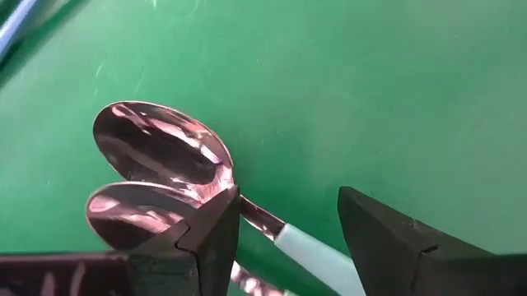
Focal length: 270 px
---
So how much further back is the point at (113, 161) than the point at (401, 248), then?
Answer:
Roughly 48 mm.
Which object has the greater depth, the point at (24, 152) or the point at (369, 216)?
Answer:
That would be the point at (24, 152).
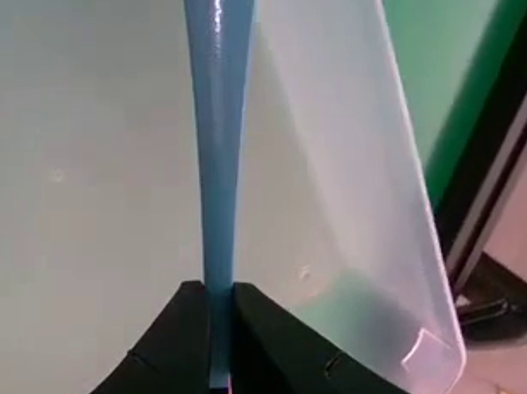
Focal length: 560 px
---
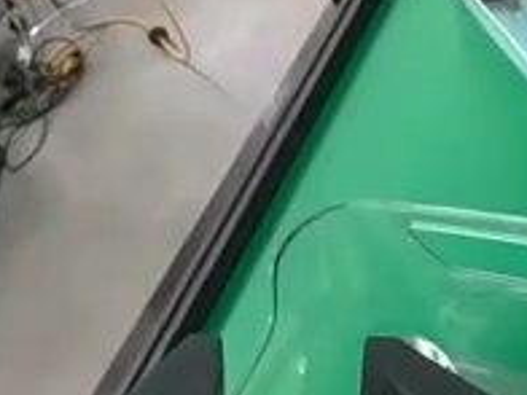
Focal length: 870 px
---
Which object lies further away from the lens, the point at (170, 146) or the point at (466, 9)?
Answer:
The point at (170, 146) lies farther out.
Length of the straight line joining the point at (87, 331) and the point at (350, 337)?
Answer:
Just about 1871 mm.
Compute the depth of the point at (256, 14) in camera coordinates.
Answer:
The depth is 2818 mm.
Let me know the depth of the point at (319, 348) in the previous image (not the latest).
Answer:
I'd estimate 79 mm.
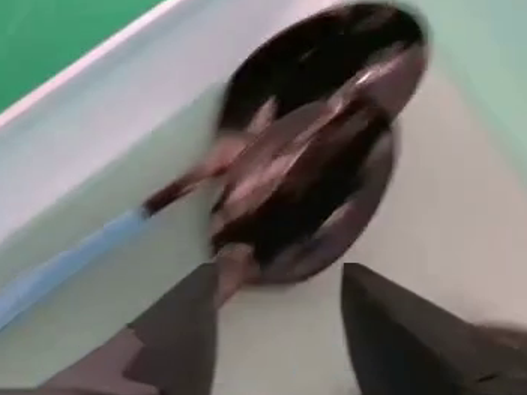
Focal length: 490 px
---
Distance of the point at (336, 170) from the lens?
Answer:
123 mm or so.
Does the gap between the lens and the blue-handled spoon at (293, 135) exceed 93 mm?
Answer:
Yes
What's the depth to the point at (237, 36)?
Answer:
I'd estimate 153 mm.
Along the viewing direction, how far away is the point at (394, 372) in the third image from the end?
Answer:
The point at (394, 372) in the third image from the end sits about 240 mm away.
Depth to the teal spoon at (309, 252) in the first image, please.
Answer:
Around 111 mm.
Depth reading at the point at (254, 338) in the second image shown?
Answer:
The depth is 82 mm.
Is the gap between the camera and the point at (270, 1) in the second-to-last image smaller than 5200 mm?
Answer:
Yes
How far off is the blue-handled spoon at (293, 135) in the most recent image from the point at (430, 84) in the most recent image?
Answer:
That's roughly 66 mm.
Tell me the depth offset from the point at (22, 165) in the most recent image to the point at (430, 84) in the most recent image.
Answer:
26 mm more distance.
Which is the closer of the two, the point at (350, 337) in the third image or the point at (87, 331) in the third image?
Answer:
Going with the point at (350, 337) in the third image.
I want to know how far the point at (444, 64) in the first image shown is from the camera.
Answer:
117 mm.
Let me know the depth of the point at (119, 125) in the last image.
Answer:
144 mm.
